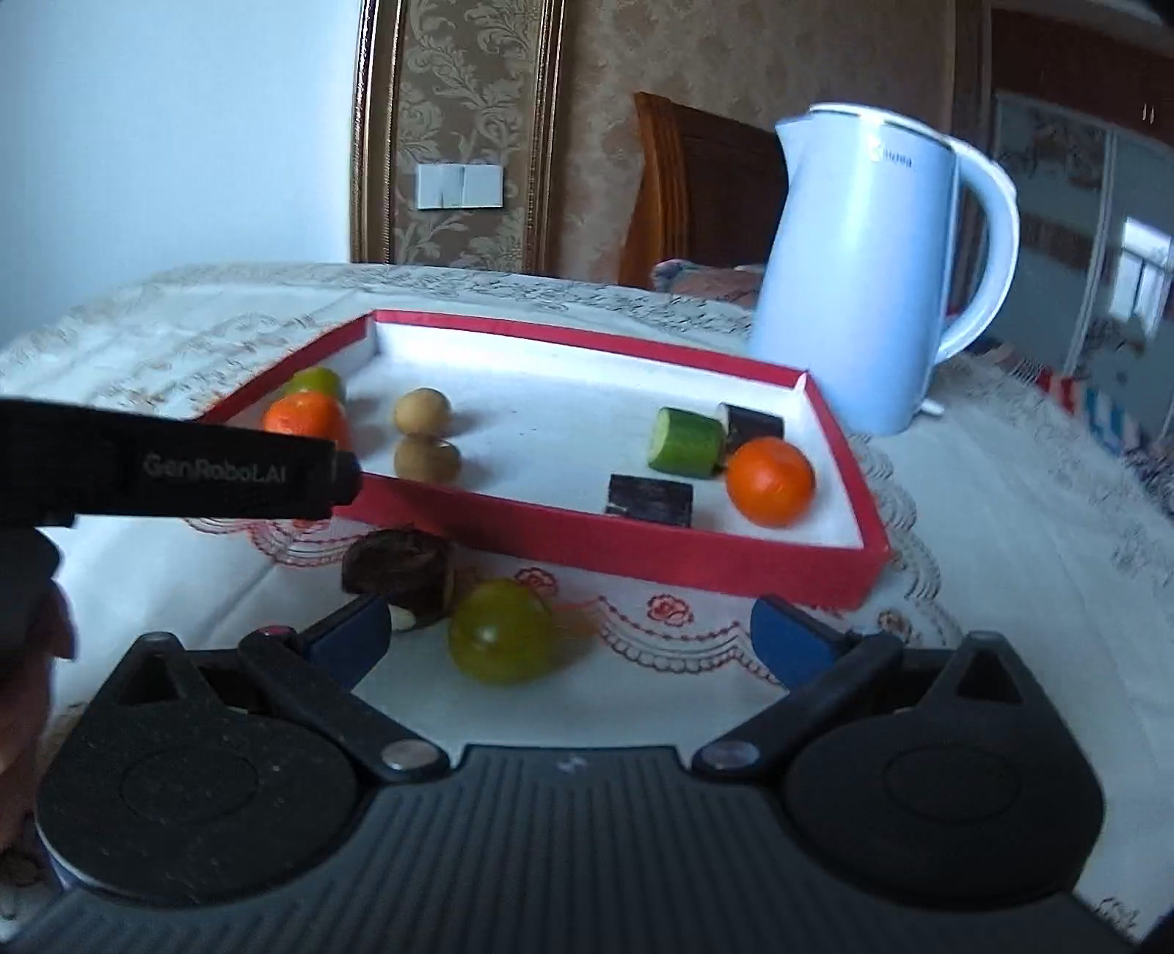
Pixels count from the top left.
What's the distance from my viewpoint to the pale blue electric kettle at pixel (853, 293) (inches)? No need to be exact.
13 inches

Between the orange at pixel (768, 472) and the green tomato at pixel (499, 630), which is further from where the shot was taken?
the orange

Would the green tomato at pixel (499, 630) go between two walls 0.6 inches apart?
no

